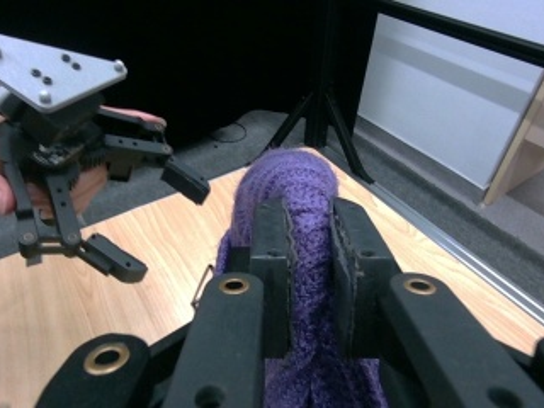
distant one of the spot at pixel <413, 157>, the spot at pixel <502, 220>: the spot at pixel <413, 157>
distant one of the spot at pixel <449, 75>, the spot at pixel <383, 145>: the spot at pixel <383, 145>
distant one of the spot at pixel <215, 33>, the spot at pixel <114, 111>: the spot at pixel <215, 33>
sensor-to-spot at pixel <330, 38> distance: 1.4m
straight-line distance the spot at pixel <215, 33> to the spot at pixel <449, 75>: 0.9m
